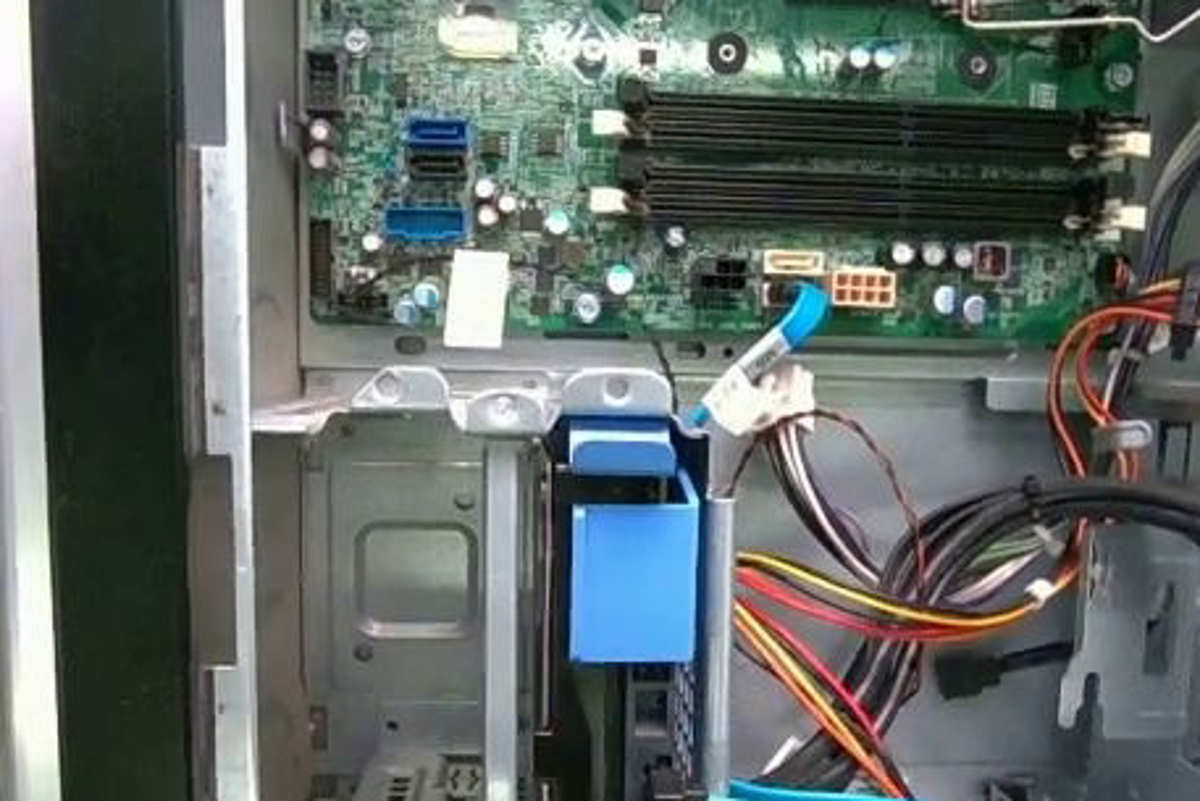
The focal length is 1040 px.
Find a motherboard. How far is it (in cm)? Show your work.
Location: (660, 69)
Opposite edges: (305, 87), (1135, 87)
Size in pixels = 1135 - 305 = 830 px
Actual size: about 24.1 cm
Depth = focal length * actual size / size in pixels = 1040 * 24.1 / 830 = 30.2 cm
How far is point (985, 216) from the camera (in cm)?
30.4
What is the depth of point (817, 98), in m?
0.296
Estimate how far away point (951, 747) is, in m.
0.342
